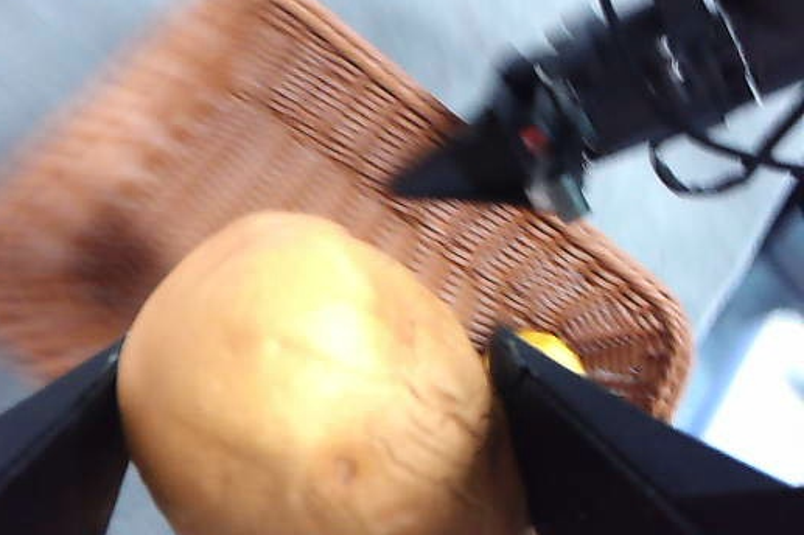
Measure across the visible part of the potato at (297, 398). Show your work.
Actual size ≈ 5.8 cm
Edges: (118, 398), (495, 398)
Size in pixels = 495 - 118 = 377 px
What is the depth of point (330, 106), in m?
0.368
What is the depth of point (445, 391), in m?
0.101
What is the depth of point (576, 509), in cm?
9.9
